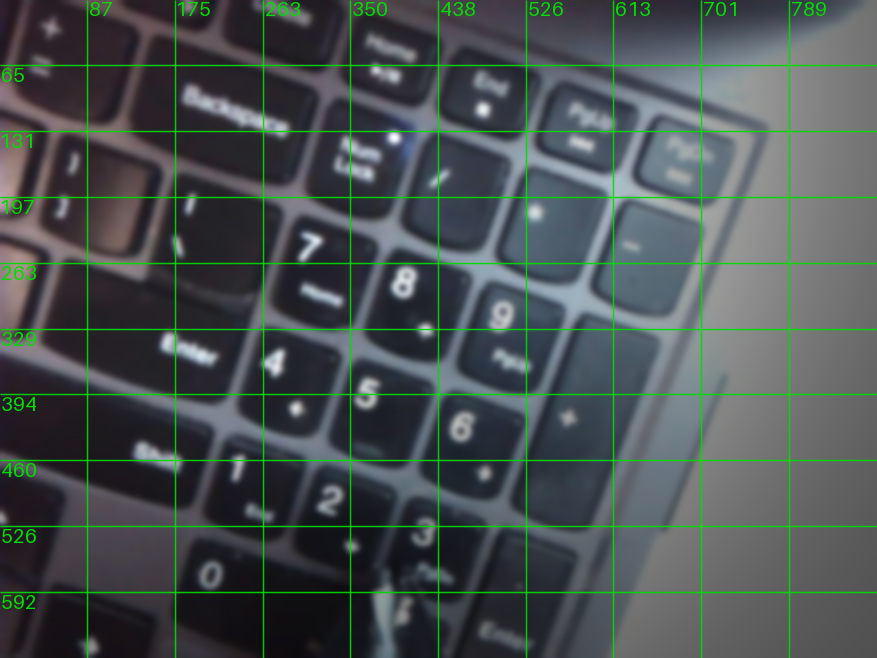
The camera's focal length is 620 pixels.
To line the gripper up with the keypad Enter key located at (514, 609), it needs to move two centimetres right.
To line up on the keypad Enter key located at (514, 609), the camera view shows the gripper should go down.
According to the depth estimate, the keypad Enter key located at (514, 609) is ten centimetres from the camera.
